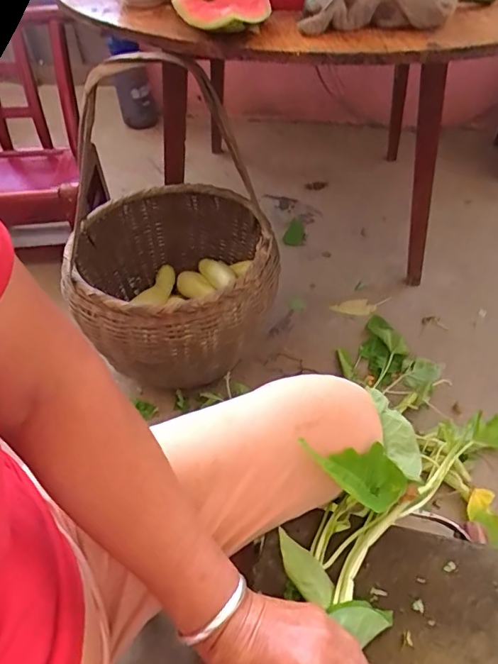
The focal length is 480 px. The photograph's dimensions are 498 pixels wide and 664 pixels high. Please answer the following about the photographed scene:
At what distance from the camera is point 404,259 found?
1.261 m

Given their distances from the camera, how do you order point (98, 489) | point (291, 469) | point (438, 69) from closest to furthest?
point (98, 489), point (291, 469), point (438, 69)

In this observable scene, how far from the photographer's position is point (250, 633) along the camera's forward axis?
34.5 centimetres

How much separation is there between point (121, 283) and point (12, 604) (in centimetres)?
84.9

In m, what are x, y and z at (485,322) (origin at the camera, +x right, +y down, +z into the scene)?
(0.578, -0.023, 1.180)

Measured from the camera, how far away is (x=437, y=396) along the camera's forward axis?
118.1 centimetres

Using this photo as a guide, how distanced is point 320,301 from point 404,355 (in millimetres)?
250

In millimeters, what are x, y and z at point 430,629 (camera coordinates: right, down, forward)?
(151, 248, 402)

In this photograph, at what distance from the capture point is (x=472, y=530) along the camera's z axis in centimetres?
45.6

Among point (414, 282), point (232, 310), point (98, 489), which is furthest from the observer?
point (414, 282)

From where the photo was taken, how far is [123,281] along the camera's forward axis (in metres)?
1.068

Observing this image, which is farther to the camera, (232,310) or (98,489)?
(232,310)

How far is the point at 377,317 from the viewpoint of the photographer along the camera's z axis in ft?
3.696

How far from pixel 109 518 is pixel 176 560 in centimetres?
5.5

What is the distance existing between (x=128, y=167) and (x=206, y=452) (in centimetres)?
131.2

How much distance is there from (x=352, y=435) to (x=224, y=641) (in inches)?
7.16

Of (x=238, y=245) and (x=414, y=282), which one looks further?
(x=414, y=282)

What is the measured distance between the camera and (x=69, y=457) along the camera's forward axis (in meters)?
0.320

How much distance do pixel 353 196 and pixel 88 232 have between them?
784 mm

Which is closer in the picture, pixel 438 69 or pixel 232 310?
pixel 438 69

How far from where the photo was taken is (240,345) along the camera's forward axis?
0.874 metres

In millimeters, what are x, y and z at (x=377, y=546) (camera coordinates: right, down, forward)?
(120, 201, 452)

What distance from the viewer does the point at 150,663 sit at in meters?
0.719
